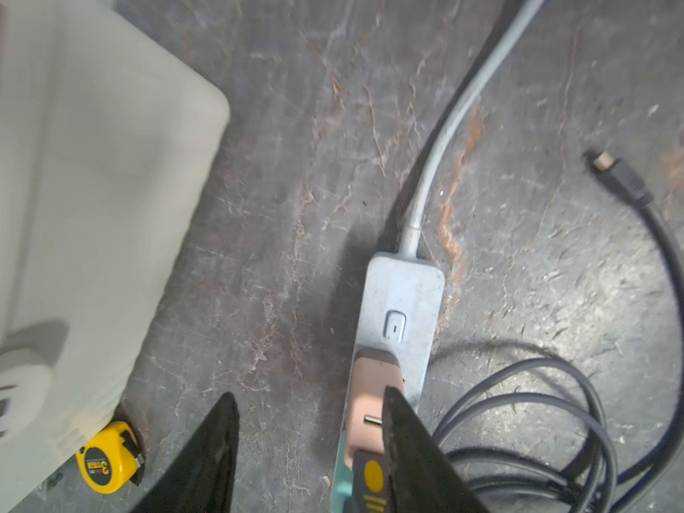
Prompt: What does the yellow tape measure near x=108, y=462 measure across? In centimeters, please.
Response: ~6.4 cm

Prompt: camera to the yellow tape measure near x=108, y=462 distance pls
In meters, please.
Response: ~0.263 m

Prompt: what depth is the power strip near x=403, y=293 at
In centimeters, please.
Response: ~17.0 cm

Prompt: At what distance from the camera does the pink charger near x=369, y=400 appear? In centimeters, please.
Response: ~13.8 cm

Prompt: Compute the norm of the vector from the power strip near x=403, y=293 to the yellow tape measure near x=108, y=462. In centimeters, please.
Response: ~30.2 cm

